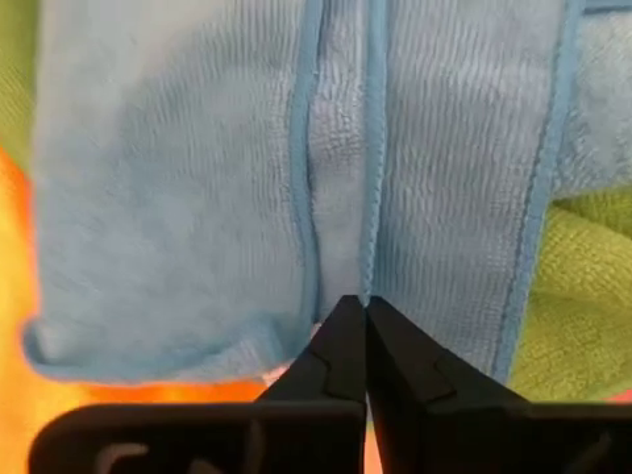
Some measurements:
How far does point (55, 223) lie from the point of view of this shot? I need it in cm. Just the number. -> 14.0
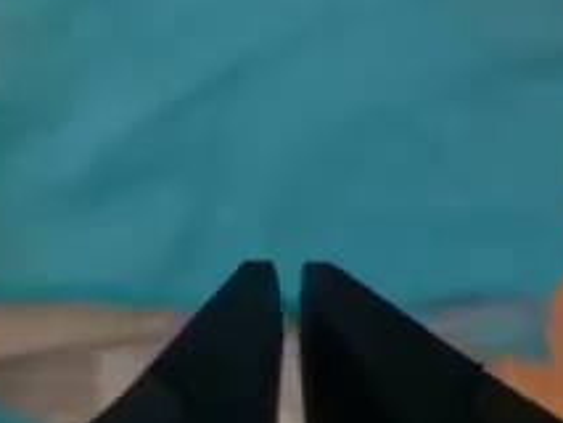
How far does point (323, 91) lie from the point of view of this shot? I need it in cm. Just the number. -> 27.9
